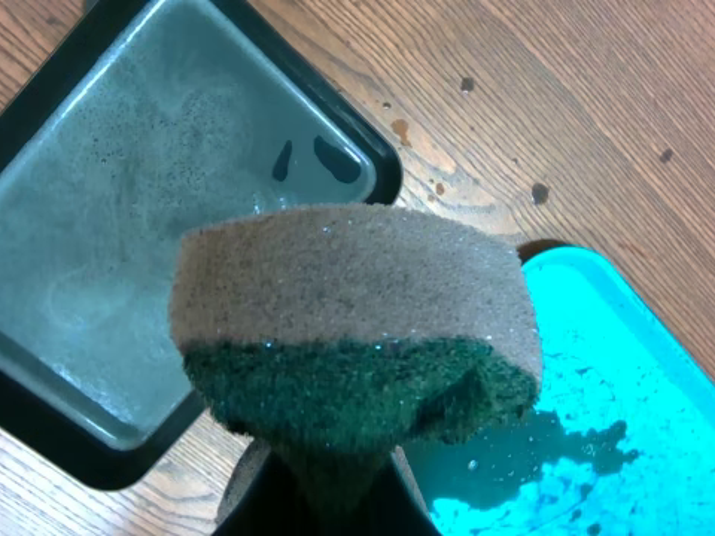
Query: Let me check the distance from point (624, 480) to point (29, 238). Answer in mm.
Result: 465
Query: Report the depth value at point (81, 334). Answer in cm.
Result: 29.3
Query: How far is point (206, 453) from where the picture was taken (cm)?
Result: 32.9
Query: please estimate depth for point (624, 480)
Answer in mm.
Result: 395
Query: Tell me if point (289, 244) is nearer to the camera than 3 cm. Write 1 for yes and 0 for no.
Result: 0
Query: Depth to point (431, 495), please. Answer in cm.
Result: 36.4
